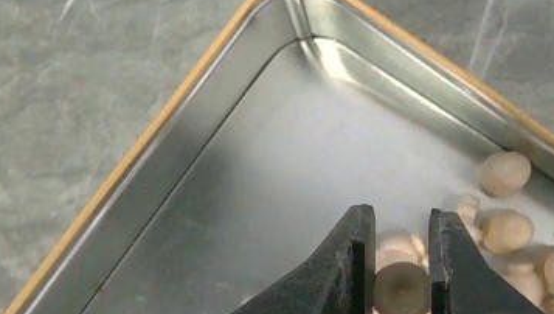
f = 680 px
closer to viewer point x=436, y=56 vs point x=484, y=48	Point x=436, y=56.
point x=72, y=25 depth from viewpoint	0.264 m.
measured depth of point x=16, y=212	0.256 m.
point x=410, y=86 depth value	0.235 m.
